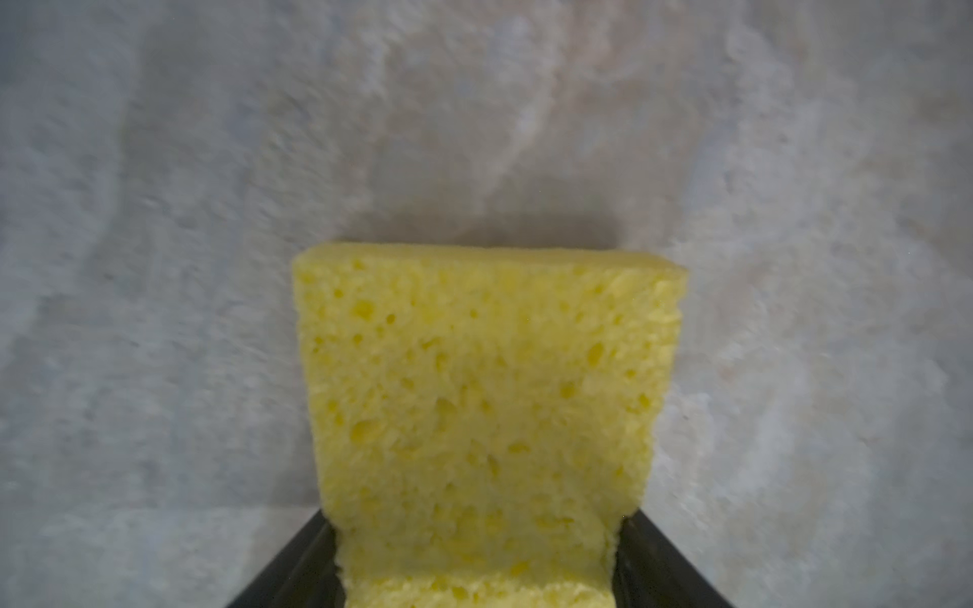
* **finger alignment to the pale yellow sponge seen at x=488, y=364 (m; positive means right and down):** [0.00, -0.05]
